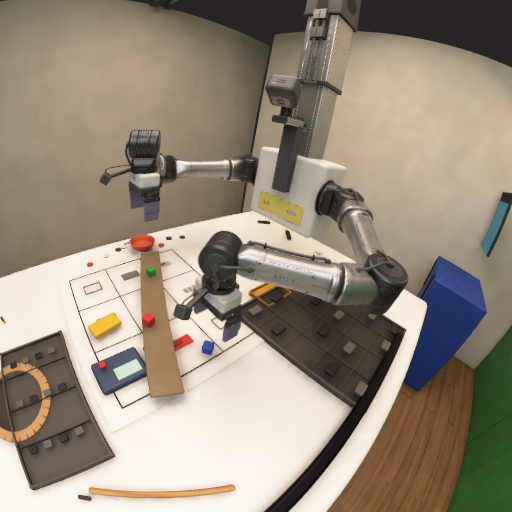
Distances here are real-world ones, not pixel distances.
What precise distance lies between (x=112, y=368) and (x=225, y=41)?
3.010 meters

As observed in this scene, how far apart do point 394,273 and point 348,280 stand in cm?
10.7

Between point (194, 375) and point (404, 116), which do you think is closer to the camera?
point (194, 375)

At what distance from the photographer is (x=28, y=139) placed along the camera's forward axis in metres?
1.175

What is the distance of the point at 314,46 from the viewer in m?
0.604

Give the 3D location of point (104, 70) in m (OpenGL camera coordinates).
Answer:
(-1.286, 1.575, -1.348)

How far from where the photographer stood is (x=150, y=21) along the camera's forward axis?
131.4cm

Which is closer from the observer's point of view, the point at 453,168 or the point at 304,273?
the point at 304,273

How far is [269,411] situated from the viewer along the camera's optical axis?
1.541 feet

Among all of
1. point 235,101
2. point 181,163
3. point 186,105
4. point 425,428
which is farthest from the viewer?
point 235,101

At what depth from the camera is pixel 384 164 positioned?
5.620 feet

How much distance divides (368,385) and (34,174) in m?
2.522

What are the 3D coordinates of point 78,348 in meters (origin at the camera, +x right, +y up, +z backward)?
(-0.461, -0.240, -0.482)

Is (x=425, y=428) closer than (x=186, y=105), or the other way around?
(x=425, y=428)

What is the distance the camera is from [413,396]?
1.244 metres

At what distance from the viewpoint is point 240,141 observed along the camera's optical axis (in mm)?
2871

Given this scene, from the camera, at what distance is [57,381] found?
15.05 inches

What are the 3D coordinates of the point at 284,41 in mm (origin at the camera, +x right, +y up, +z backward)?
(305, 2299, -1878)

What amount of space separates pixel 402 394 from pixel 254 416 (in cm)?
142.2

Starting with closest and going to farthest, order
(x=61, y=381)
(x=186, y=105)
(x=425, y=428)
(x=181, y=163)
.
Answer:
1. (x=61, y=381)
2. (x=181, y=163)
3. (x=425, y=428)
4. (x=186, y=105)

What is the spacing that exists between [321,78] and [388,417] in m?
1.767

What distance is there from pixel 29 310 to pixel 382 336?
1169 mm

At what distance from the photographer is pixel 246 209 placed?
297.0 centimetres
